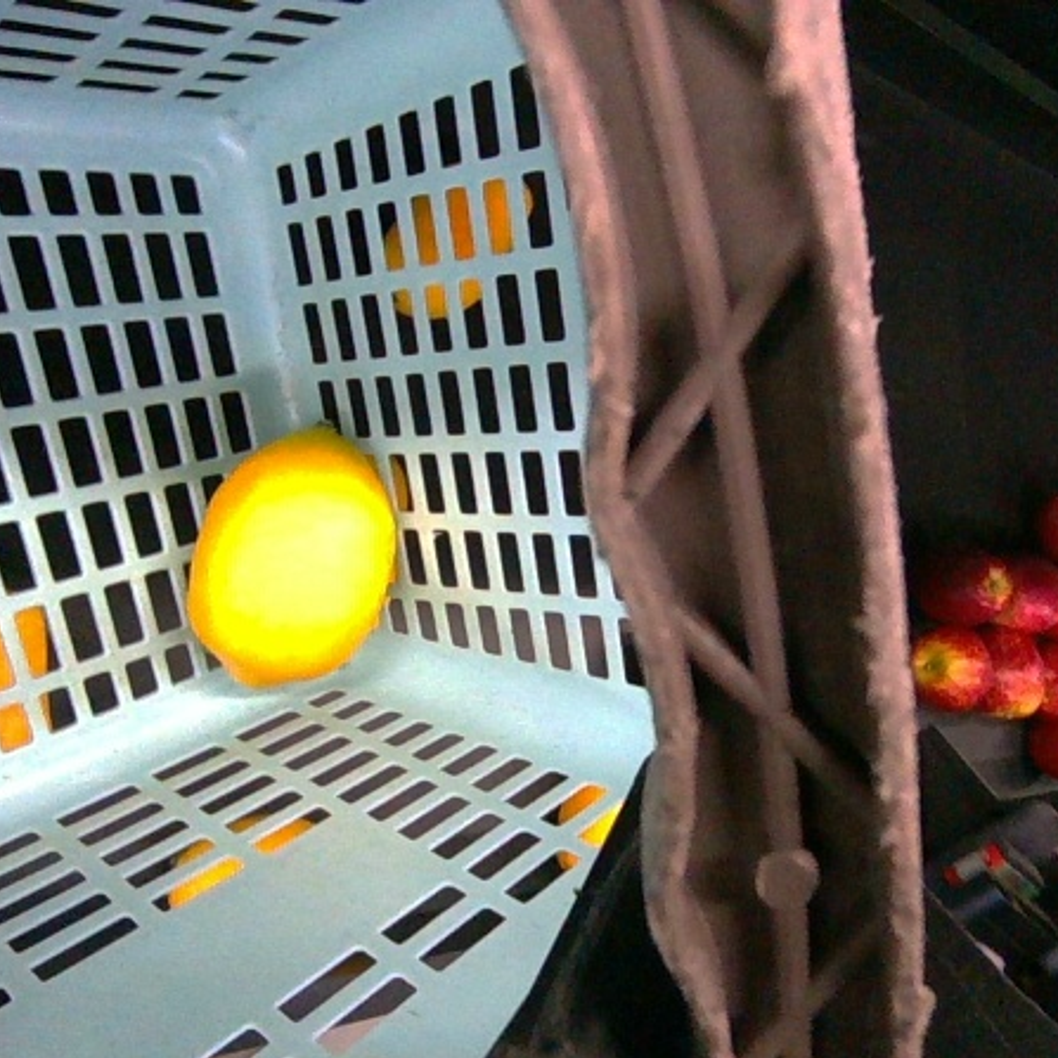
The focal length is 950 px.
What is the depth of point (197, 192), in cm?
29.4
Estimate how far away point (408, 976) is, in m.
0.216
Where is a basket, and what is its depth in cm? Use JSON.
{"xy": [93, 926], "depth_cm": 23.5}
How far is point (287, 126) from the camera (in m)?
0.286
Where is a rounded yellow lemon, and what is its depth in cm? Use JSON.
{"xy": [297, 557], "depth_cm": 28.3}
